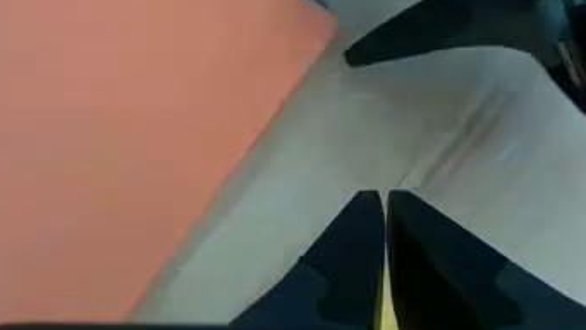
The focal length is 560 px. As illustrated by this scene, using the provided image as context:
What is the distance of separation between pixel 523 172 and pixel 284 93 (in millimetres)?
128

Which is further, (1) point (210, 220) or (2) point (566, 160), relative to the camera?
(2) point (566, 160)

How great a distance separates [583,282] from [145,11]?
0.235 metres

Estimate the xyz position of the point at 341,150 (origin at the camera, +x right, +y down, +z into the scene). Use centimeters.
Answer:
(2.0, -0.6, 22.8)

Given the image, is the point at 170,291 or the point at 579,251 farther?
the point at 579,251

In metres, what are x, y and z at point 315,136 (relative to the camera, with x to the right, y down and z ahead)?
(0.009, -0.012, 0.224)

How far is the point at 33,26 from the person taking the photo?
7.38 inches

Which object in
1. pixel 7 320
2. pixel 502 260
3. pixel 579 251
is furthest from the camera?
pixel 579 251

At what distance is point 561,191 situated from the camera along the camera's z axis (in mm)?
275

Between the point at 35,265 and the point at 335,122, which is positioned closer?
the point at 35,265

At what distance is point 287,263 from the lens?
0.685ft

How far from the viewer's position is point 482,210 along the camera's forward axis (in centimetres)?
25.2

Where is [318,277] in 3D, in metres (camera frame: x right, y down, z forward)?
(0.003, 0.014, 0.069)

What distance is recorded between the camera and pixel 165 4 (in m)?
0.208

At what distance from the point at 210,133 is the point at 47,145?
0.180 ft

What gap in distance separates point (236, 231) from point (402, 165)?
3.13 inches

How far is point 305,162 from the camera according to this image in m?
0.220

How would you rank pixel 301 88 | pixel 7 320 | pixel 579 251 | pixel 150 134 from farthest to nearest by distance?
pixel 579 251
pixel 301 88
pixel 150 134
pixel 7 320

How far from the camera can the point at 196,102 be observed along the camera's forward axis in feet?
0.677

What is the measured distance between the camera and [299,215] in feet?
0.705

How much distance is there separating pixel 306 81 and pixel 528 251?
0.430 ft

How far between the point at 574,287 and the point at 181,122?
0.200 metres

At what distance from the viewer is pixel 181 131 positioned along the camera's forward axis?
0.662ft
